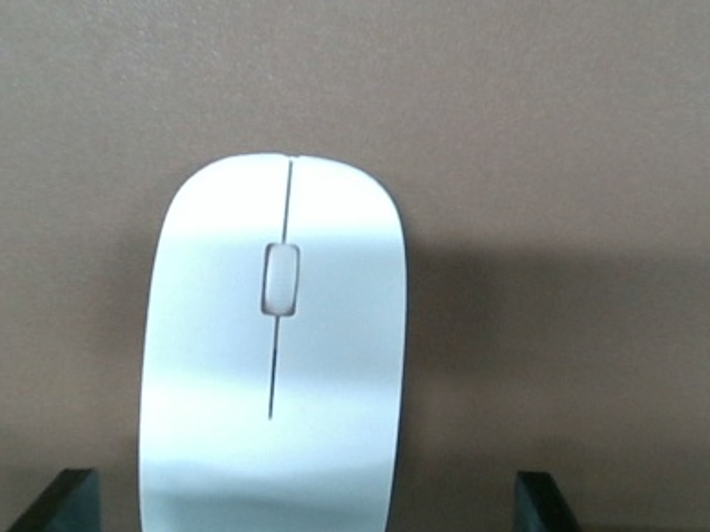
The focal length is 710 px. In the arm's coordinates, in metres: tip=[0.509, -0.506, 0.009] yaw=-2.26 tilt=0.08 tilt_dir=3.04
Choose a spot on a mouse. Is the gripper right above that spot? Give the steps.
Mouse: at (271, 373)
Going straight down, the gripper lands at: (308, 488)
Offset right in the image ≈ -0.007 m
Offset up in the image ≈ 0.032 m
Image right, in the arm's axes = (cos(yaw), sin(yaw)) = (cos(-2.26), sin(-2.26)) = (-0.636, -0.772)
Image up, in the arm's axes = (-sin(yaw), cos(yaw)) = (0.772, -0.636)
Move = offset right × image right + offset up × image up = -0.007 × (-0.636, -0.772) + 0.032 × (0.772, -0.636) = (0.029, -0.015) m
Goal = tip + move = (0.509, -0.506) + (0.029, -0.015) = (0.538, -0.521) m
Distance to move = √(0.029² + (-0.015)²) = 0.033 m
Lined up (within 0.02 m)? 0.033 ≥ 0.02, so no
